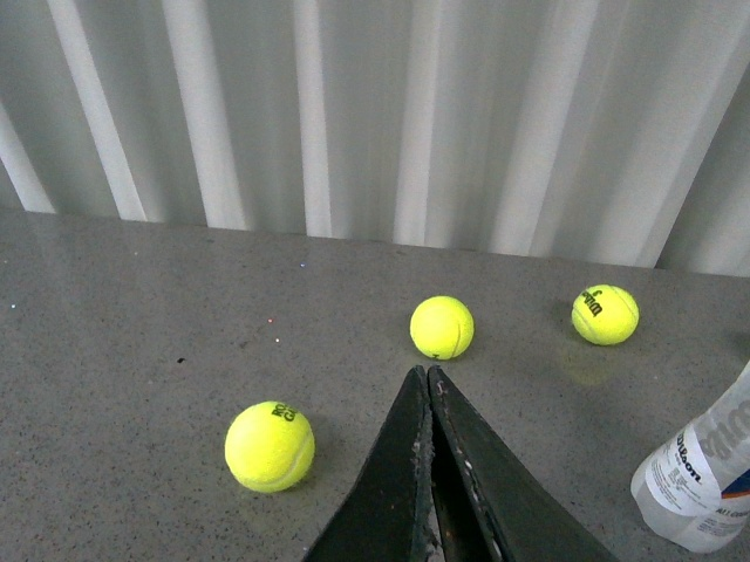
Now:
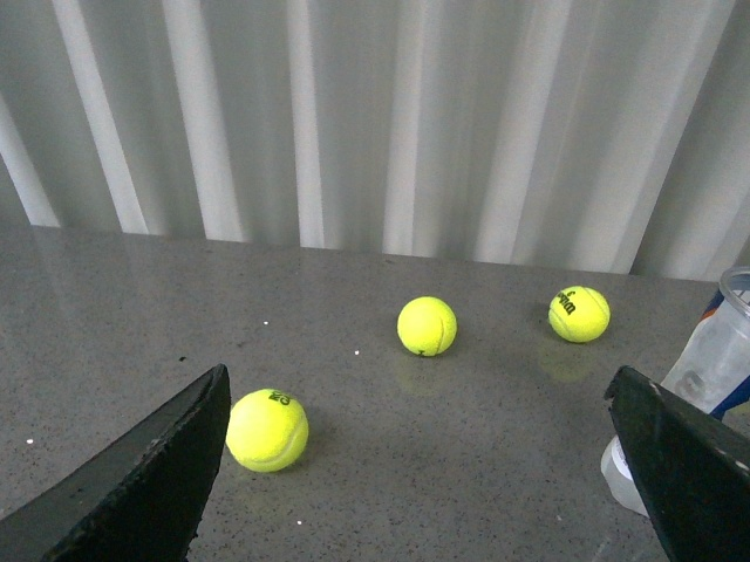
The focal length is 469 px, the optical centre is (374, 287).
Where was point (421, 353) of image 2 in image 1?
[435, 356]
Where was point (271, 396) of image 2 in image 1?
[274, 411]
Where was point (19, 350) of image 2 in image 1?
[8, 350]
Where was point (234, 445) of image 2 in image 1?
[235, 465]
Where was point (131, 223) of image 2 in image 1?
[129, 210]
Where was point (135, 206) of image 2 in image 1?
[133, 192]
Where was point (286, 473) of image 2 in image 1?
[291, 492]
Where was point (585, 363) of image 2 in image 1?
[610, 368]
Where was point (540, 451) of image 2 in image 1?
[564, 468]
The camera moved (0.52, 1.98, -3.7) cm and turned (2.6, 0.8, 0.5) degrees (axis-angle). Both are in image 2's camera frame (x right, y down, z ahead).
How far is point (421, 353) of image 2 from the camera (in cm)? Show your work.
In image 1: (435, 356)
Lens distortion: small
Corrected for the turn = (435, 356) rotated by (-2.6, -0.8, -0.5) degrees = (429, 377)
Parallax in y = 377 - 353 = 24 px
Pixels from centre = 377 - 287 = 90 px
Depth = (focal length * move down - pixels from centre * move ahead) / parallax = (469 * 1.98 - 90 * (-3.7)) / 24 = (928.62 - (-333)) / 24 = 1261.62 / 24 = 52.6 cm
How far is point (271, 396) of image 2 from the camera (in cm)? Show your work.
In image 1: (274, 411)
Lens distortion: small
Corrected for the turn = (274, 411) rotated by (-2.6, -0.8, -0.5) degrees = (267, 435)
Parallax in y = 435 - 396 = 39 px
Pixels from centre = 435 - 287 = 148 px
Depth = (focal length * move down - pixels from centre * move ahead) / parallax = (469 * 1.98 - 148 * (-3.7)) / 39 = (928.62 - (-547.6)) / 39 = 1476.22 / 39 = 37.9 cm
